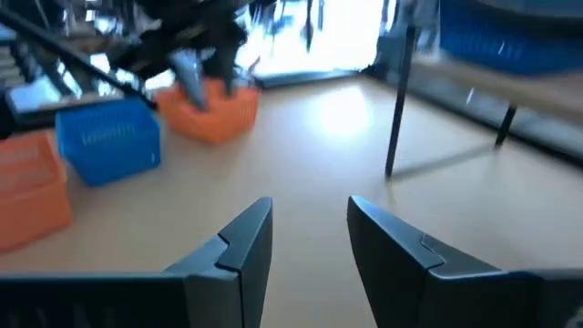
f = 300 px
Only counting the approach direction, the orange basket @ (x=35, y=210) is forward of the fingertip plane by 6 in.
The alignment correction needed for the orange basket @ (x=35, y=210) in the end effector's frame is 10 in left and 3 in down.
